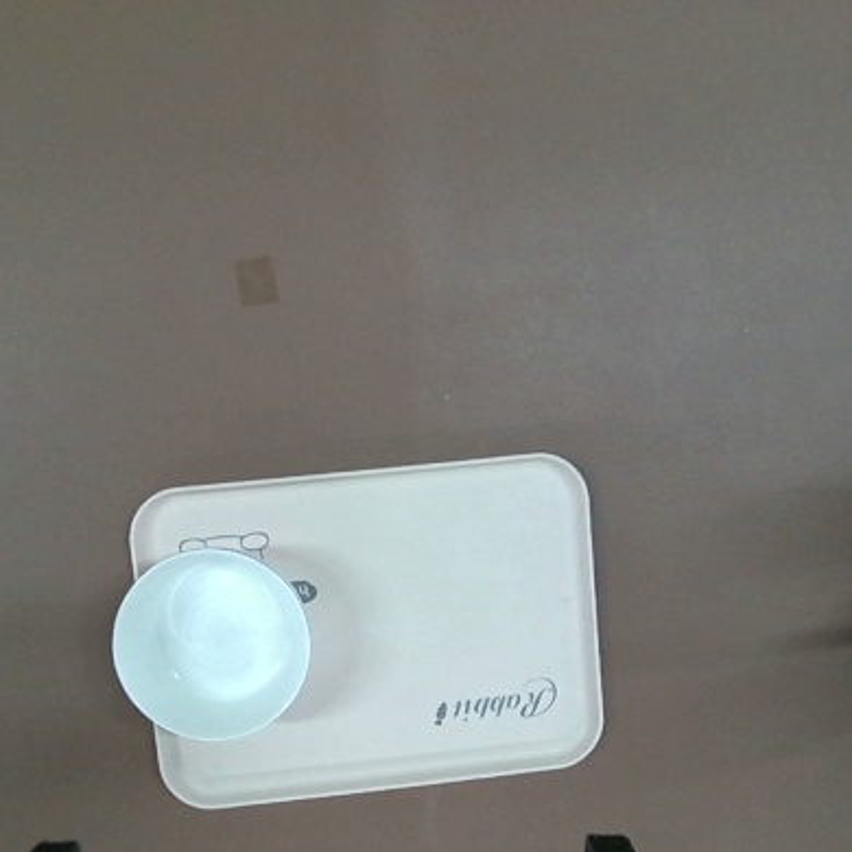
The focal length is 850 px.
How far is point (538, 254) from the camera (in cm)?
56.1
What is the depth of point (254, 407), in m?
0.560
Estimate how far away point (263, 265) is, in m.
0.550
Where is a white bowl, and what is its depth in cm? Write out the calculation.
Location: (213, 643)
Endpoints: (112, 644), (309, 644)
Apparent size = 309 - 112 = 197 px
True size ~ 12.0 cm
Distance = focal length * true size / apparent size = 850 * 12.0 / 197 = 51.8 cm
